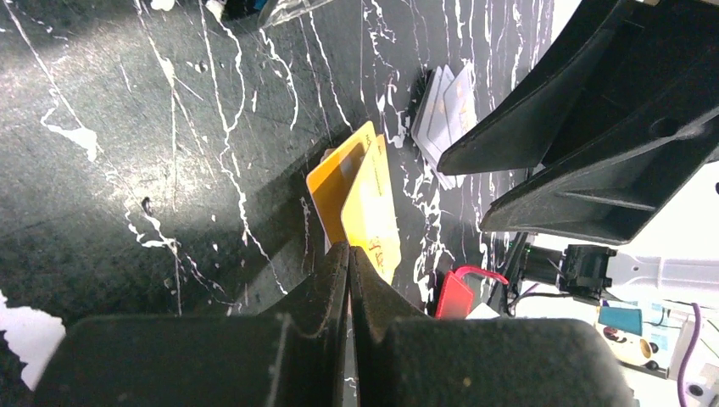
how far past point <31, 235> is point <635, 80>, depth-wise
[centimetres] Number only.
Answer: 9
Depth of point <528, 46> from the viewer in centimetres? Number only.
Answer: 48
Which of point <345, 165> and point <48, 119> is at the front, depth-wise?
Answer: point <48, 119>
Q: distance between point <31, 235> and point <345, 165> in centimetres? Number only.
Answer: 11
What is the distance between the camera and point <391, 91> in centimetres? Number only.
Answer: 21
